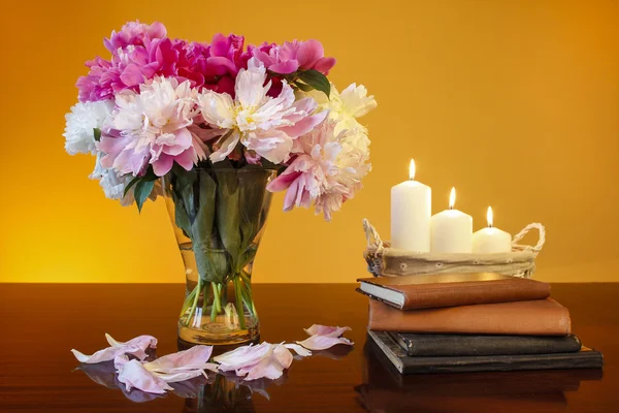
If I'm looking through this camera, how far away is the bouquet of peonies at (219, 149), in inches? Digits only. 48.8
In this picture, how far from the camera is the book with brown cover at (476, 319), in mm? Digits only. 1291
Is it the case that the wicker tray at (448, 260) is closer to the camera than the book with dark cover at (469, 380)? nope
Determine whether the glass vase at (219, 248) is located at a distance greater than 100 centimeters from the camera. yep
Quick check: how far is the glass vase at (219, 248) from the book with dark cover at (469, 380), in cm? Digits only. 37.8
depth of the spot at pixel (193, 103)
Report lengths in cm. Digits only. 122.2
